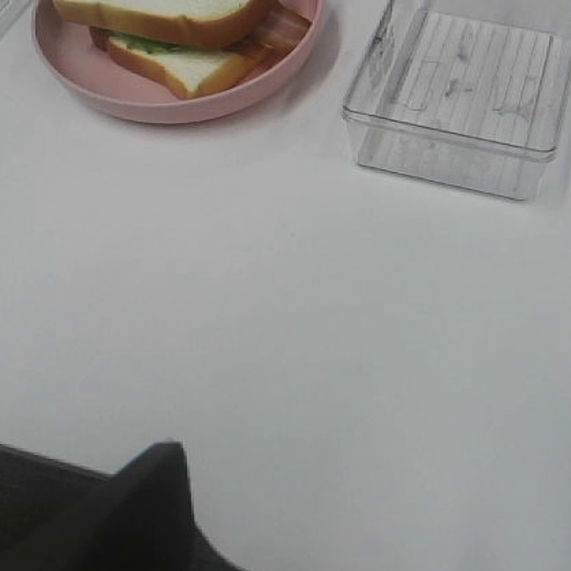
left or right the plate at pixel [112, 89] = left
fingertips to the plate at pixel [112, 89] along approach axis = 40.4 cm
